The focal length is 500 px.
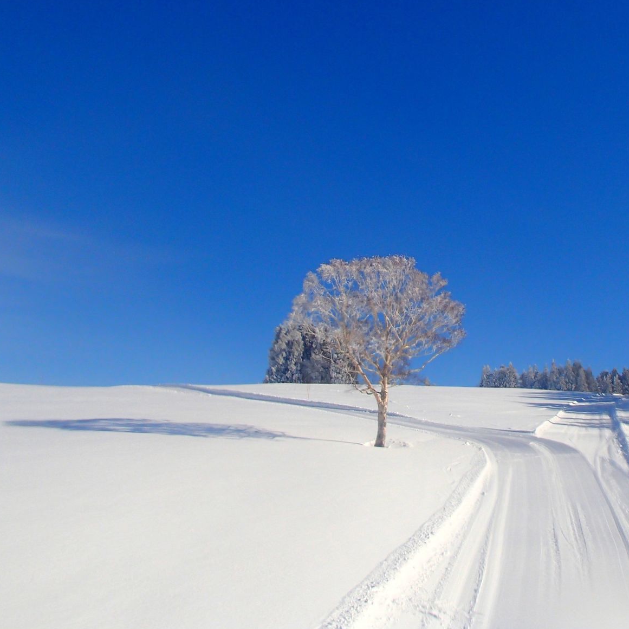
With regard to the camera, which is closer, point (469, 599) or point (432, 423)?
point (469, 599)

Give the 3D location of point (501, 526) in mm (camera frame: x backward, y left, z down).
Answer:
(-8402, -3172, 3584)

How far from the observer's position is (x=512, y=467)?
593 inches

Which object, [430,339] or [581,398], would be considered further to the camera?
[581,398]

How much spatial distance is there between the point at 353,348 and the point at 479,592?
14.0 meters

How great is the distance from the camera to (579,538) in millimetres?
7747

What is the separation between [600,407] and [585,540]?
46.6 m

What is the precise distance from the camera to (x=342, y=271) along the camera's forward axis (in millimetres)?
19460

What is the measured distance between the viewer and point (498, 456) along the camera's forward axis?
1747cm

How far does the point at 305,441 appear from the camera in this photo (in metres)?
19.0

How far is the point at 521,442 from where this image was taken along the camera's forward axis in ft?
74.1

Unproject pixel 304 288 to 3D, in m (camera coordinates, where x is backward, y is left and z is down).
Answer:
(-19.67, 0.38, -1.02)

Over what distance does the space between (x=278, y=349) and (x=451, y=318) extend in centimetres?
5383

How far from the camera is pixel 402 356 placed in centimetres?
2025

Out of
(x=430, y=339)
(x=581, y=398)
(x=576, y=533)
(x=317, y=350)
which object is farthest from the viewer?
(x=581, y=398)

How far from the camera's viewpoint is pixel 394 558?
6.37 meters

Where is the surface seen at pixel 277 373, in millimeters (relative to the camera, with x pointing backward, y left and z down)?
(-72558, 5416, 8536)

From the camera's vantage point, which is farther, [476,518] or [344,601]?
[476,518]

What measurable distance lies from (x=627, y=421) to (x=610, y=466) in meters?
22.8

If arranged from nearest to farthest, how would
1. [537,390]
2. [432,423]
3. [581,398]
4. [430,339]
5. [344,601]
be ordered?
[344,601], [430,339], [432,423], [581,398], [537,390]

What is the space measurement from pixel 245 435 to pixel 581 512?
518 inches

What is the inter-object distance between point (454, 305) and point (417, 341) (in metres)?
2.11

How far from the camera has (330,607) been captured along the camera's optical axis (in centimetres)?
492
